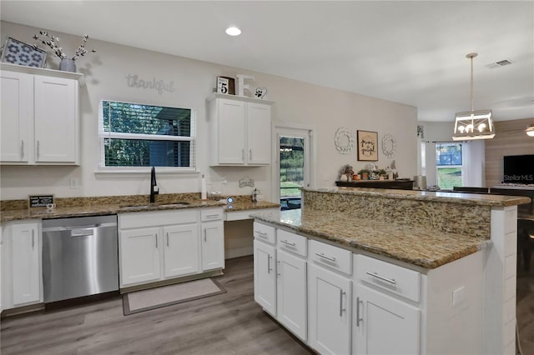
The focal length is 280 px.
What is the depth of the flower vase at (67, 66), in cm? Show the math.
Opposite edges: (59, 65), (76, 65)
Actual span: about 17.9 cm
Span in the image = 76 - 59 = 17 px
Depth = focal length * actual span / span in the image = 280 * 17.9 / 17 = 294.8 cm
